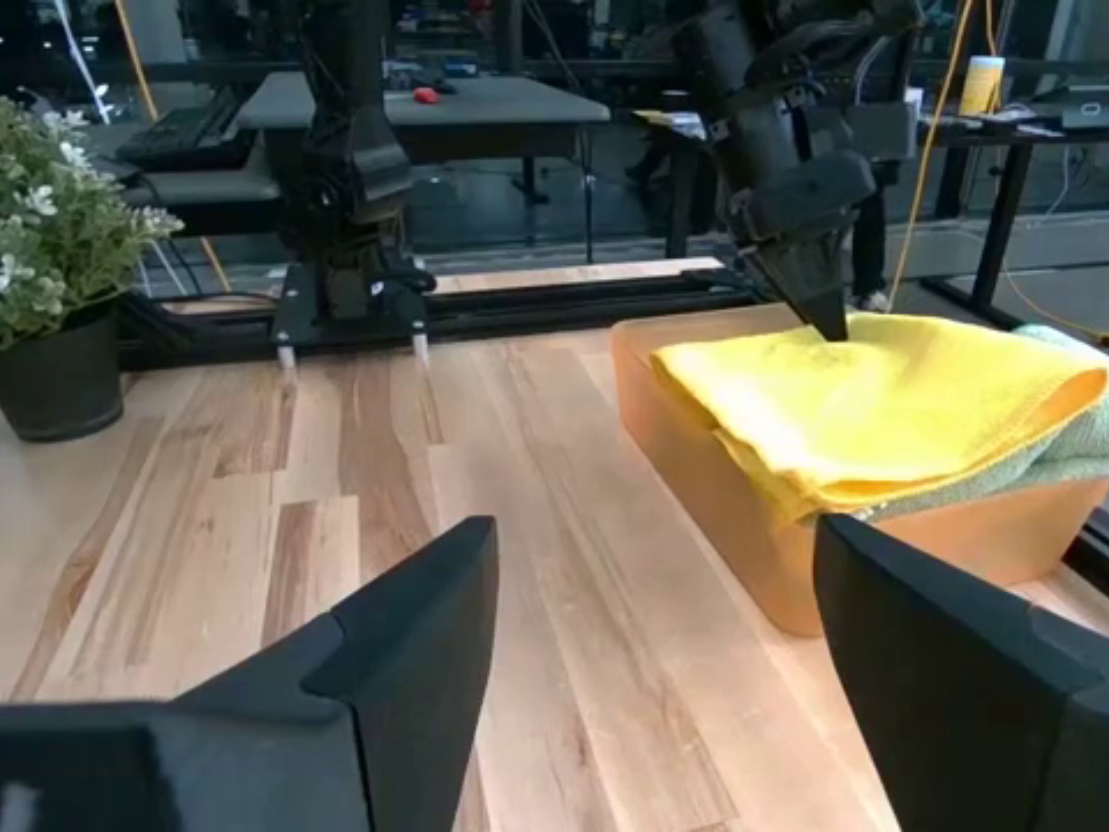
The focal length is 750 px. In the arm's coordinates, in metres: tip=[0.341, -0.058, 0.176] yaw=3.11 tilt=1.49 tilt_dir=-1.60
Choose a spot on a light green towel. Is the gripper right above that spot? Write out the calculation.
Light green towel: pixel (1100, 428)
Spot straight below the gripper: below the image
Error right in the image ~ 0.200 m
Error up in the image ~ 0.190 m
Image right, in the arm's axes = (cos(yaw), sin(yaw)) = (cos(3.11), sin(3.11)) = (-1.000, 0.032)
Image up, in the arm's axes = (-sin(yaw), cos(yaw)) = (-0.032, -1.000)
Move = error right * image right + error up * image up = 0.200 * (-1.000, 0.032) + 0.190 * (-0.032, -1.000) = (-0.206, -0.184) m
Target = tip + move = (0.341, -0.058) + (-0.206, -0.184) = (0.135, -0.242) m
Length of the move = sqrt((-0.206)**2 + (-0.184)**2) = 0.276 m
Lined up (within 0.02 m)? 0.276 >= 0.02, so no
